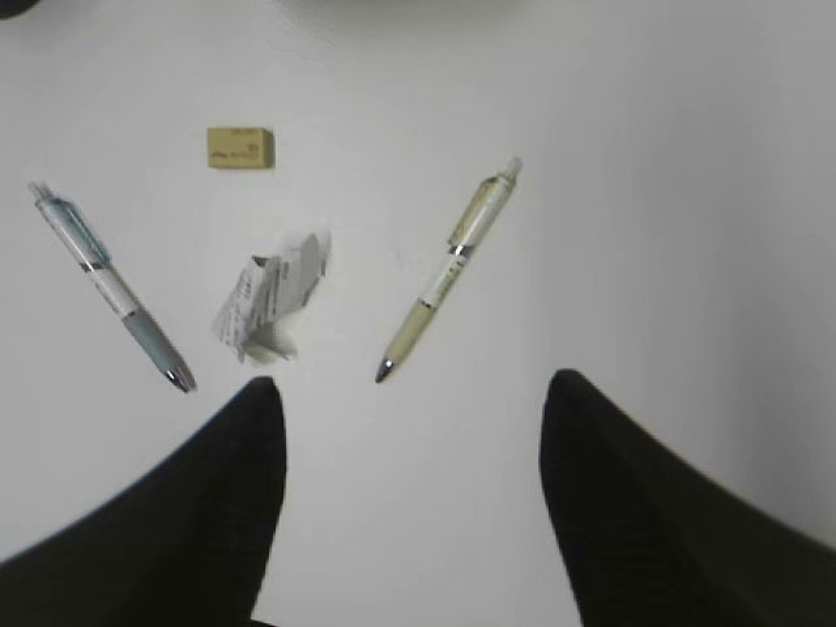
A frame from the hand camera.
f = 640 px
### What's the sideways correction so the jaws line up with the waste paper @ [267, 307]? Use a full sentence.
The arm's lateral step to align the jaws with the waste paper @ [267, 307] is 7.6 cm to the left.

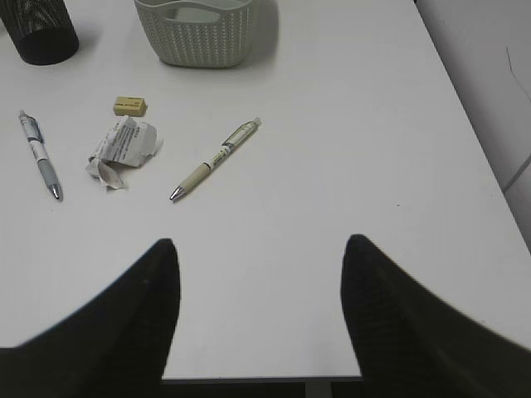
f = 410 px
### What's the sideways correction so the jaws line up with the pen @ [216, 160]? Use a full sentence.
The arm's lateral step to align the jaws with the pen @ [216, 160] is 4.4 cm to the left.

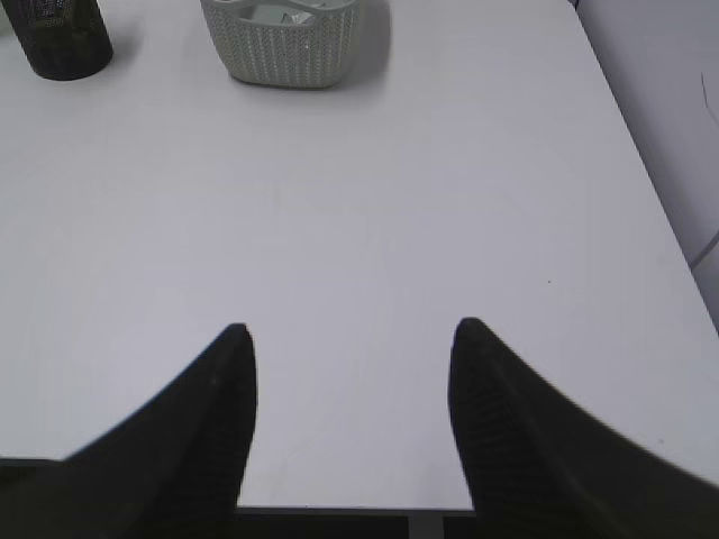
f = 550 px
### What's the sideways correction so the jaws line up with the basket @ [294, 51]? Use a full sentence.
The arm's lateral step to align the jaws with the basket @ [294, 51] is 4.7 cm to the left.

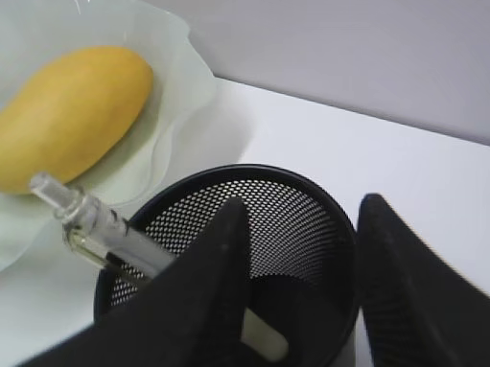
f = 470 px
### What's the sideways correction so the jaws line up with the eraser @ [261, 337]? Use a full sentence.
The arm's lateral step to align the jaws with the eraser @ [261, 337] is 1.6 cm to the left.

